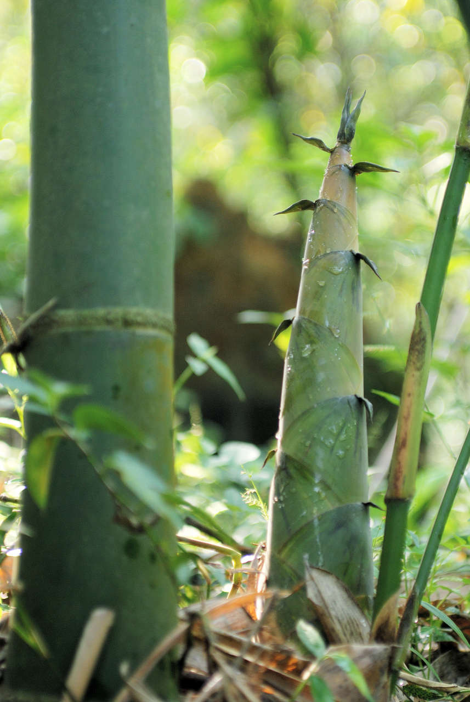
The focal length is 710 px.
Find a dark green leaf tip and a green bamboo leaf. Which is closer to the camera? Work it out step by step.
Dark green leaf tip: pixel (349, 118), depth ≈ 68.8 cm
Green bamboo leaf: pixel (41, 465), depth ≈ 44.5 cm
Comparison: 44.5 < 68.8
Answer: green bamboo leaf
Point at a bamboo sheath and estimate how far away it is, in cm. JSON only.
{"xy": [326, 403], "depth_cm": 63.8}
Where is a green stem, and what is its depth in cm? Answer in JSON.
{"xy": [392, 552], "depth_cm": 60.4}
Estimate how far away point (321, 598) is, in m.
0.590
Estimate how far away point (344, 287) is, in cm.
66.2
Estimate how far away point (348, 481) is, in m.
0.634
